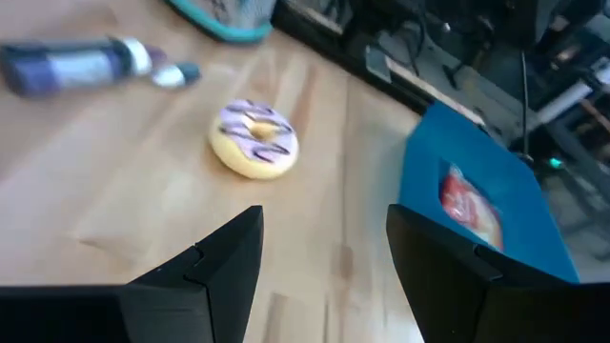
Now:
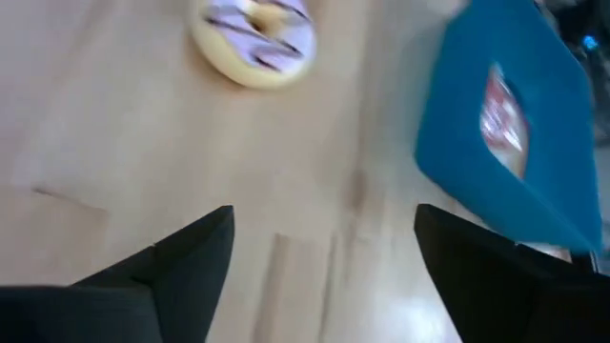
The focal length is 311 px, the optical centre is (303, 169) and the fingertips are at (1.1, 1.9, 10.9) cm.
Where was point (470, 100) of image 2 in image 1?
[428, 184]
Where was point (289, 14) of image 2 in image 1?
[279, 128]
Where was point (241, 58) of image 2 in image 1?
[244, 154]
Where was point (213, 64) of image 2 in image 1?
[225, 162]
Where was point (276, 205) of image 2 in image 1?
[273, 267]
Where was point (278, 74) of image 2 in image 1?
[272, 166]
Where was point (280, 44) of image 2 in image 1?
[273, 146]
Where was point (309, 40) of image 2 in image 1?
[294, 143]
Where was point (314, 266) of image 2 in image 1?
[309, 324]
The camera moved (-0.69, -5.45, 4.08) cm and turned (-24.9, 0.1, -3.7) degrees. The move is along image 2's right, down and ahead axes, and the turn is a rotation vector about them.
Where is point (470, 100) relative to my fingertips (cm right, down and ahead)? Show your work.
Same point in image 1: (428, 184)
Lens distortion: small
Corrected for the turn = (428, 184) rotated by (24.9, -0.1, 3.7) degrees = (440, 52)
Disparity in y = 52 − 100 = -48 px
Pixels from centre = 52 − 169 = -117 px
Depth = (focal length × move down − pixels from centre × move ahead) / disparity = (311 × (-5.45) − (-117) × 4.08) / (-48) = (-1694.95 − (-477.36)) / (-48) = -1217.59 / (-48) = 25.4 cm
Right of the camera ≈ 13.8 cm
Down from the camera ≈ -5.6 cm
Offset = (right, down, depth) − fingertips = (13.8, -5.6, 25.4) − (1.1, 1.9, 10.9) = (12.7, -7.5, 14.5) cm
Between the fingers? no
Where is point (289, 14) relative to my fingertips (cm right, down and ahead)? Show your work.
Same point in image 1: (279, 128)
Lens distortion: small
Corrected for the turn = (279, 128) rotated by (24.9, -0.1, 3.7) degrees = (282, -30)
Disparity in y = -30 − 14 = -44 px
Pixels from centre = -30 − 169 = -199 px
Depth = (focal length × move down − pixels from centre × move ahead) / disparity = (311 × (-5.45) − (-199) × 4.08) / (-44) = (-1694.95 − (-811.92)) / (-44) = -883.03 / (-44) = 20.1 cm
Right of the camera = (x − centre x) × depth / focal length = (289 − 303) × 20.1 / 311 = -0.9 cm
Down from the camera = (y − centre y) × depth / focal length = (14 − 169) × 20.1 / 311 = -10.0 cm
Offset = (right, down, depth) − fingertips = (-0.9, -10.0, 20.1) − (1.1, 1.9, 10.9) = (-2.0, -11.9, 9.2) cm
Between the fingers? no
